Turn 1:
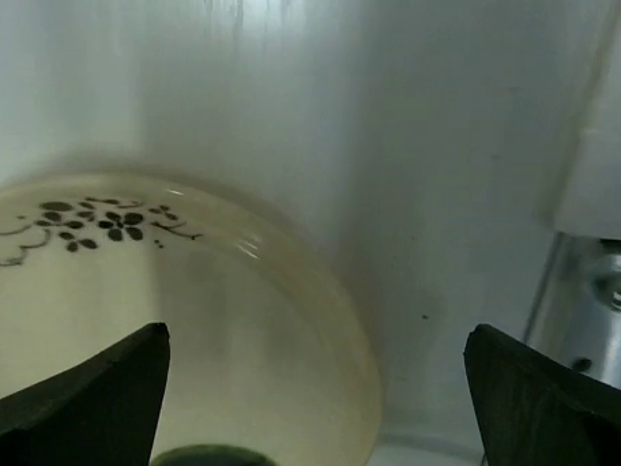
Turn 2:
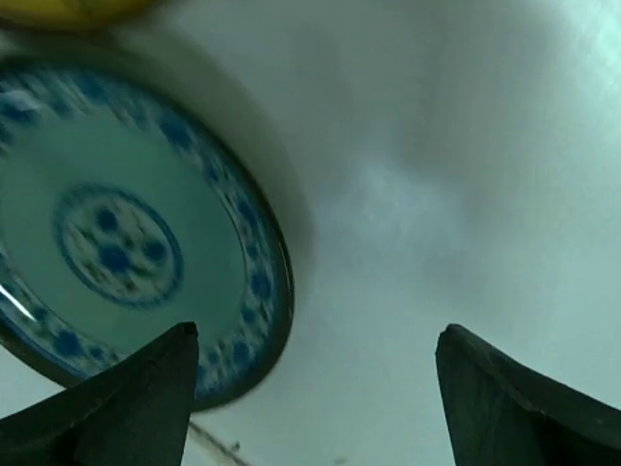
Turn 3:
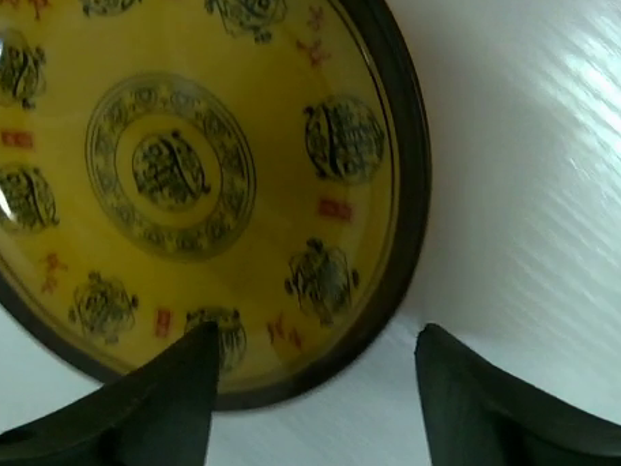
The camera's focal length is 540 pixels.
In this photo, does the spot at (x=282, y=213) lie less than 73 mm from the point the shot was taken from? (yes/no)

No

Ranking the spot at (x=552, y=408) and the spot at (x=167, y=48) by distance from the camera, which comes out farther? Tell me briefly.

The spot at (x=167, y=48) is deeper.

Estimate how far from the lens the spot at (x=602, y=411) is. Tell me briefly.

Depth: 139 mm.

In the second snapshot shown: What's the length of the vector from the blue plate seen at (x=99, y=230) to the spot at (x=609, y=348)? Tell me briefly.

About 188 mm apart.

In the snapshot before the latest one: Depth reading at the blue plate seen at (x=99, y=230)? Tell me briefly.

The blue plate seen at (x=99, y=230) sits about 206 mm away.

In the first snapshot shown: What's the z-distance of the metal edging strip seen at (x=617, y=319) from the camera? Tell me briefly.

Approximately 145 mm.

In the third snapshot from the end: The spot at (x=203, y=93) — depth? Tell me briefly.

134 mm.

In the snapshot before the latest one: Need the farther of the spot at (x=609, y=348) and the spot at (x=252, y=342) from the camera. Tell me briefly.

It would be the spot at (x=252, y=342).

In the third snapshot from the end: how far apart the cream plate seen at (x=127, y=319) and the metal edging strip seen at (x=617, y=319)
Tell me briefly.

Approximately 143 mm.

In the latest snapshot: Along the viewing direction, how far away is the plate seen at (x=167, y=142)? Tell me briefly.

The depth is 150 mm.

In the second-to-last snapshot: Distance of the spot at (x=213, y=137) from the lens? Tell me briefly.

It's 177 mm away.

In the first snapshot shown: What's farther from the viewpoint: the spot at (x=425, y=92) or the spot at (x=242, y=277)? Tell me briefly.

Probably the spot at (x=242, y=277).

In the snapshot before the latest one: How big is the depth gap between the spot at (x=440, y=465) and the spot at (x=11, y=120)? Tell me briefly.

by 30 mm

